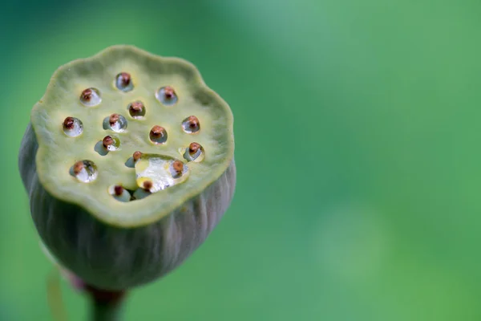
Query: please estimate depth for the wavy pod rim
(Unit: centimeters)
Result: 27.2 centimetres
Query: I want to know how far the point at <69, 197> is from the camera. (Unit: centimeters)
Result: 27.1 centimetres
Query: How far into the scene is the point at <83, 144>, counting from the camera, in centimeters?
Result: 29.6 centimetres
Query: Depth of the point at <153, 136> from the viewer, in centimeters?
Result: 30.1 centimetres
